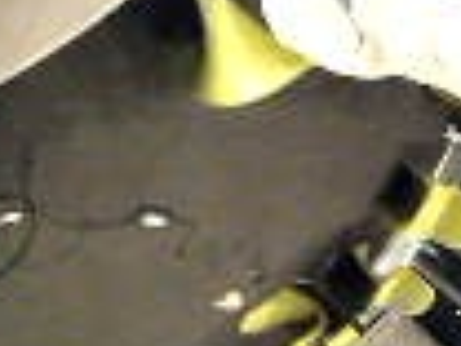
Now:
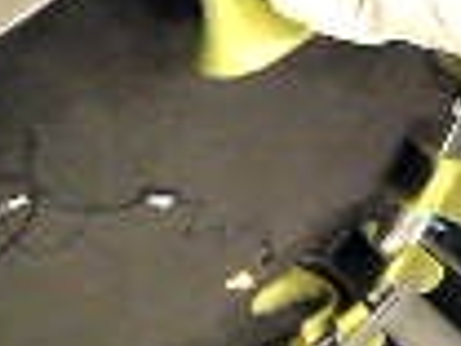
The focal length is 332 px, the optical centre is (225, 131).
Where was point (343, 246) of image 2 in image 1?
[334, 268]
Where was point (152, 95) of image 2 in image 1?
[151, 116]
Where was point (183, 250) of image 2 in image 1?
[175, 269]
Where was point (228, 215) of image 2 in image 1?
[221, 236]
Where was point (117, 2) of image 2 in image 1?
[119, 26]
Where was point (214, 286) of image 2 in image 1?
[205, 305]
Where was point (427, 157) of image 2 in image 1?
[421, 182]
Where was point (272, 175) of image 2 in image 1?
[266, 197]
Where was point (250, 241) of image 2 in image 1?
[242, 262]
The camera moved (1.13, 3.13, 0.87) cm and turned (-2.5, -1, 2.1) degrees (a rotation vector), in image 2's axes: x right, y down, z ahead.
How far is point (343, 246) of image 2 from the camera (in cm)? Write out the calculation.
Match in image 1: (334, 268)
Lens distortion: too large to triangulate
Estimated depth ≈ 275.2 cm
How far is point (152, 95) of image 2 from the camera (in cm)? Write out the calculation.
Match in image 1: (151, 116)
Lens distortion: small
Without the rotation = (151, 116) rotated by (2.5, 1, -2.1) degrees = (156, 104)
Shift in y = 104 − 95 = 9 px, too small to triangulate
Estimated depth ≈ 119.0 cm
